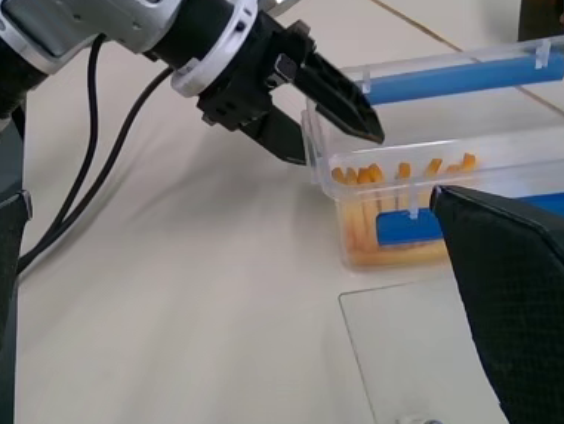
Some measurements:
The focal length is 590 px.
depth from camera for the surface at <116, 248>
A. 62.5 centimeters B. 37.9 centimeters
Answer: B
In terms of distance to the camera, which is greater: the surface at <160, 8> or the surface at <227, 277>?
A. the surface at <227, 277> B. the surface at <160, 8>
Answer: A
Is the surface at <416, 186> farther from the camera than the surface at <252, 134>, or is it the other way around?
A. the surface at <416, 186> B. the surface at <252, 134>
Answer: B
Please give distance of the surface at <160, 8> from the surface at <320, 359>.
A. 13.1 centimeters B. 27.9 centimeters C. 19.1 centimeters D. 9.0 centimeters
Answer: C
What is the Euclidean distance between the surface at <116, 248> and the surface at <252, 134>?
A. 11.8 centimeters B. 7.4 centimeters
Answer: A
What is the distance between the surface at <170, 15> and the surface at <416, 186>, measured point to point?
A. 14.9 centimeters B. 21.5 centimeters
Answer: A
